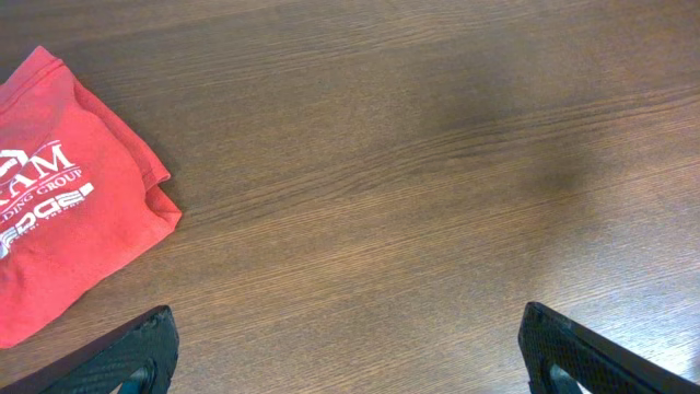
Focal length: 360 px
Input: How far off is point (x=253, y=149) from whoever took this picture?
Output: 38.6 cm
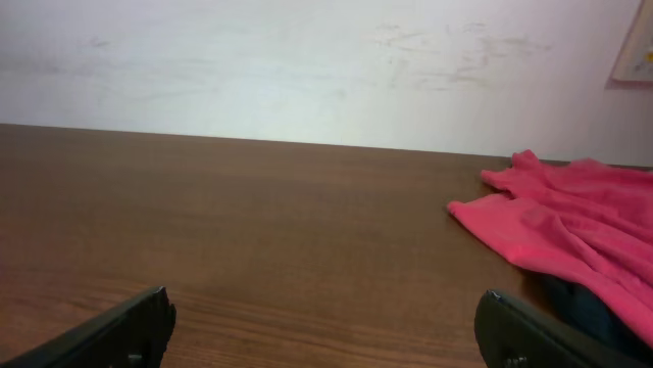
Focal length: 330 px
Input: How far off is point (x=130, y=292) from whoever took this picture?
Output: 31.7 cm
